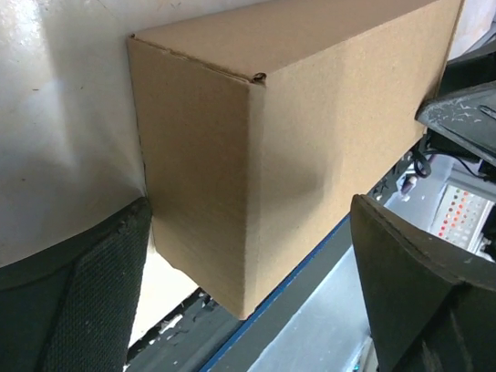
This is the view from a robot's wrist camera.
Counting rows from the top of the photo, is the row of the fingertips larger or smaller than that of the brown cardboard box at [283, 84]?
larger
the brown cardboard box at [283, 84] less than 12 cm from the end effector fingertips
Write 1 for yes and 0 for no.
1
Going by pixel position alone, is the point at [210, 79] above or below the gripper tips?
above
